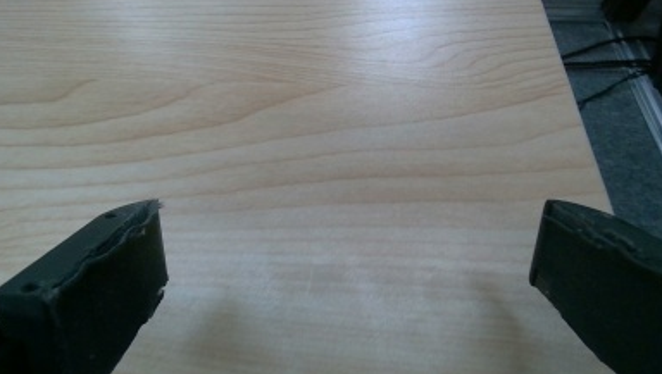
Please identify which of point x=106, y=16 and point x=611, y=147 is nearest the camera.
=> Point x=106, y=16
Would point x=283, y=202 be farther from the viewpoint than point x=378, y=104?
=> No
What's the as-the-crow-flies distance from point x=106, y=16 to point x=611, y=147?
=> 31.5 inches
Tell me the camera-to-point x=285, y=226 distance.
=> 4.7 inches
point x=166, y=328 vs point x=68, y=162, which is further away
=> Point x=68, y=162
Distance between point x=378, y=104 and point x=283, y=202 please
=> 2.1 inches
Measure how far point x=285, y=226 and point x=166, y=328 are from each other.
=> 1.8 inches
